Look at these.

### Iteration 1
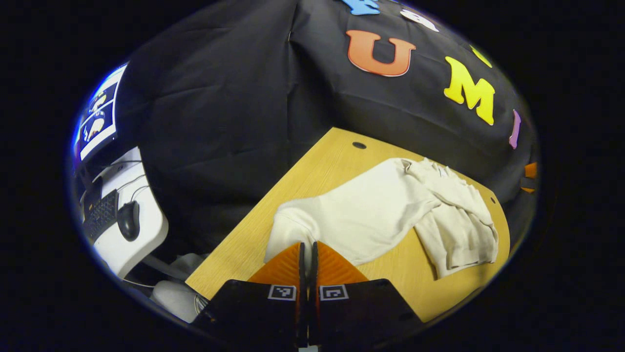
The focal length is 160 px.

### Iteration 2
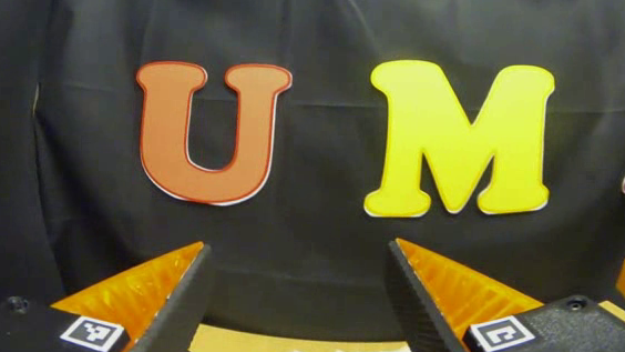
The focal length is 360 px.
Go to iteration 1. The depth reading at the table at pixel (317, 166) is thirty-seven centimetres.
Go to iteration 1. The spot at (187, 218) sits sixty-one centimetres from the camera.
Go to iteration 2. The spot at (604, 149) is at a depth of fifty-one centimetres.
